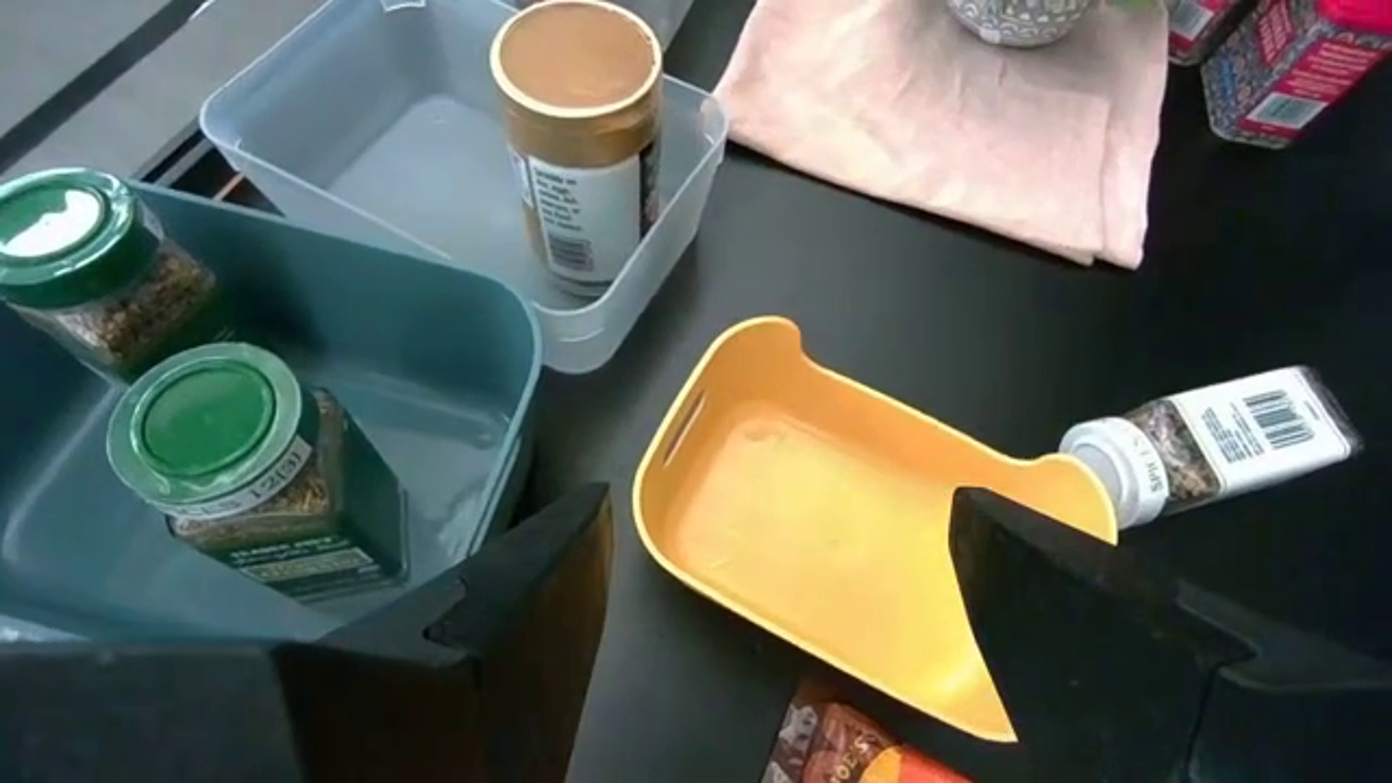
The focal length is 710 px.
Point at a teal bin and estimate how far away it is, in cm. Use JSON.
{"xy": [399, 329], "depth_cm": 27.6}
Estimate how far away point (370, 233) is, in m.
0.269
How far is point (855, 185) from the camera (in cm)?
36.7
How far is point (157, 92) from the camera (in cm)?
37.3
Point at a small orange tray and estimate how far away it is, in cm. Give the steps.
Position in the image: (799, 475)
Endpoints: (805, 646), (923, 413)
Apparent span = √((923 − 805)² + (646 − 413)²) = 261 px
Actual span ≈ 10.1 cm
Distance = focal length × actual span / apparent span = 710 × 10.1 / 261 = 27.5 cm
